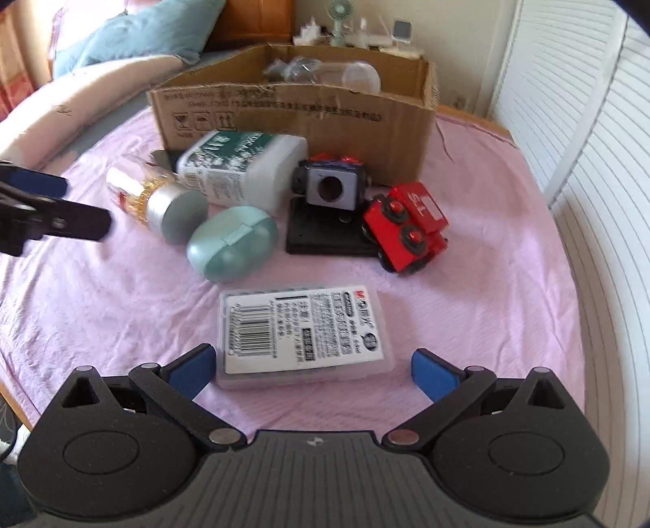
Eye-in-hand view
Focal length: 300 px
estimated 3D distance, the pink cloth near (102, 309) to the cardboard box near (293, 117) ... 194 millimeters
the cardboard box depth estimate ... 207 millimeters
the pink cloth distance from lens ... 163 millimeters
the teal oval case grip opening ... 57 millimeters
